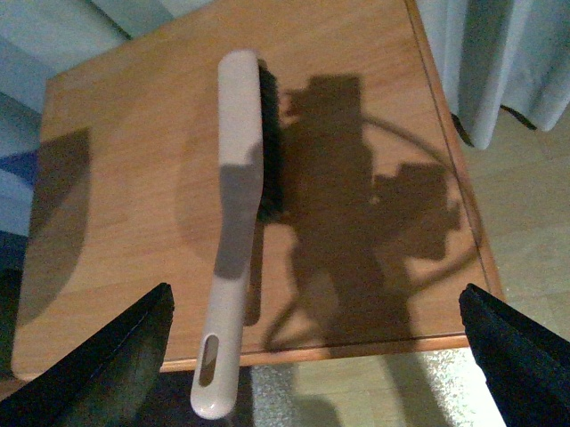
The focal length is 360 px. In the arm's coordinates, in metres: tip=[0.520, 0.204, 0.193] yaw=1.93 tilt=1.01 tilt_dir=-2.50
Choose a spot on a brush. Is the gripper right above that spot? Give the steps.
Brush: pixel (239, 204)
Where the gripper would land: (396, 346)
Error right in the image ≈ -0.101 m
Error up in the image ≈ 0.104 m
Image right, in the arm's axes = (cos(yaw), sin(yaw)) = (cos(1.93), sin(1.93)) = (-0.352, 0.936)
Image up, in the arm's axes = (-sin(yaw), cos(yaw)) = (-0.936, -0.352)
Move = error right × image right + error up × image up = -0.101 × (-0.352, 0.936) + 0.104 × (-0.936, -0.352) = (-0.062, -0.131) m
New position = tip + move = (0.520, 0.204) + (-0.062, -0.131) = (0.458, 0.073) m
Distance to move = √((-0.062)² + (-0.131)²) = 0.145 m
Lined up (within 0.02 m)? 0.145 ≥ 0.02, so no
